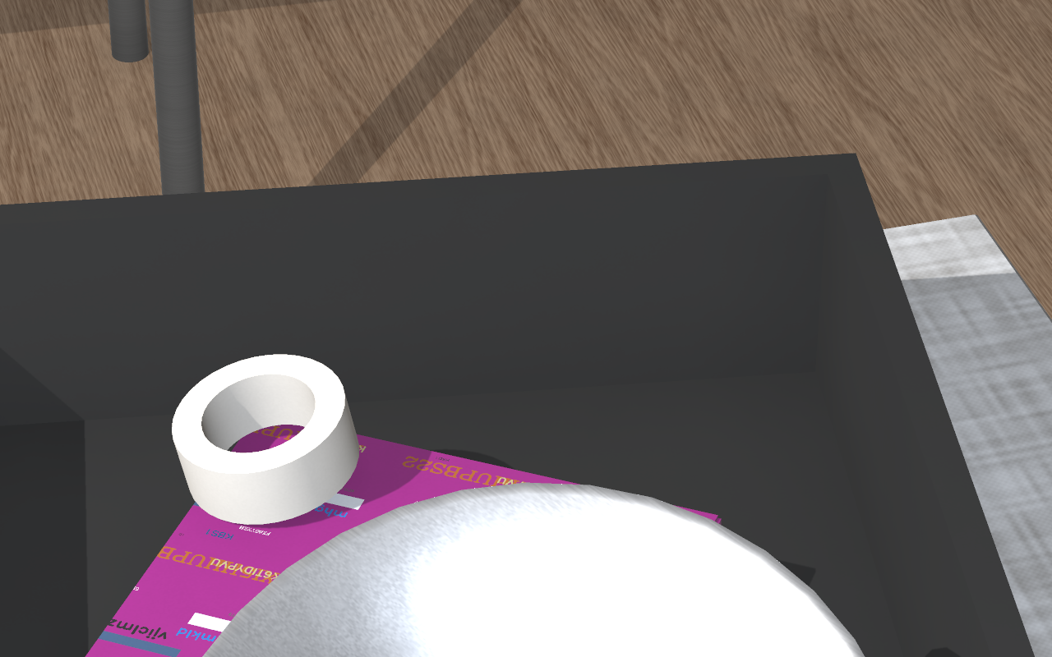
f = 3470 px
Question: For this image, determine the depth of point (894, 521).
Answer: about 0.954 m

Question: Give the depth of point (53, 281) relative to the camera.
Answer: about 1.012 m

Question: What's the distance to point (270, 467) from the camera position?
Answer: about 0.933 m

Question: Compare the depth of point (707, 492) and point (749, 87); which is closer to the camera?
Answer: point (707, 492)

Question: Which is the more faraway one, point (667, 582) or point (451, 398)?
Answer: point (451, 398)

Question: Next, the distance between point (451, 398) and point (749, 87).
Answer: about 1.577 m

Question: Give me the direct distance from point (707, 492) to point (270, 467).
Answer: about 0.146 m

